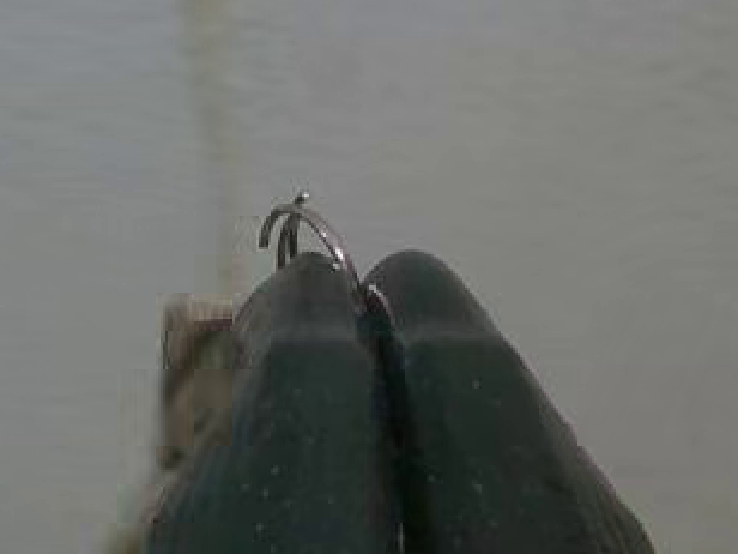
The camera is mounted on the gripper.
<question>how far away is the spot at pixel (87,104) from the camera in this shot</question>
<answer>29.9cm.</answer>
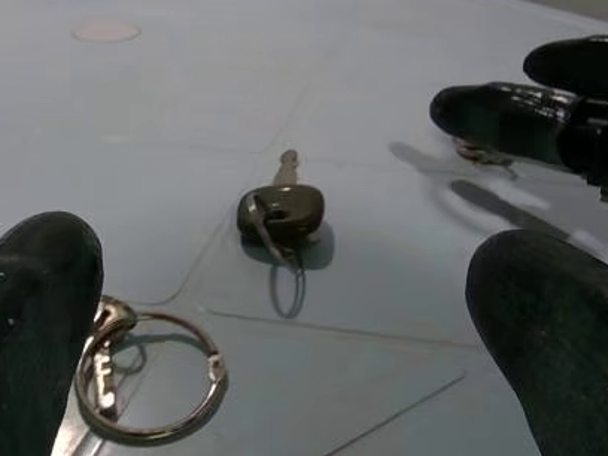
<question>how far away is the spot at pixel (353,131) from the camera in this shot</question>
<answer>32.1cm.</answer>
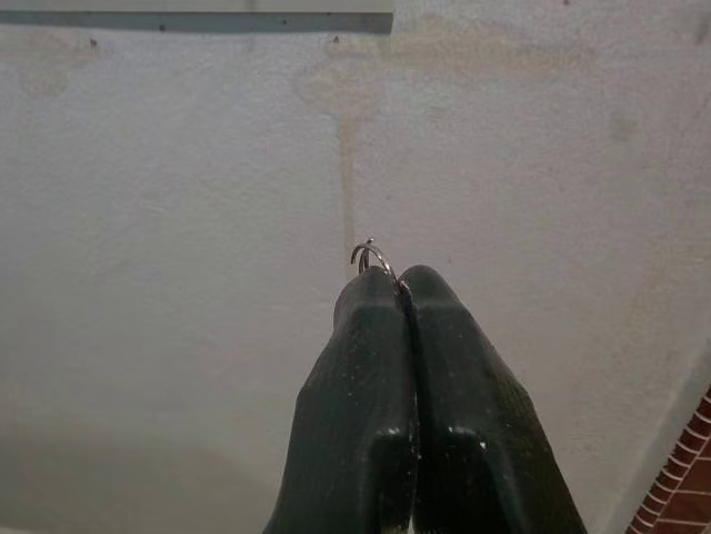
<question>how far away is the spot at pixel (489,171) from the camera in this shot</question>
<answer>31.6cm.</answer>
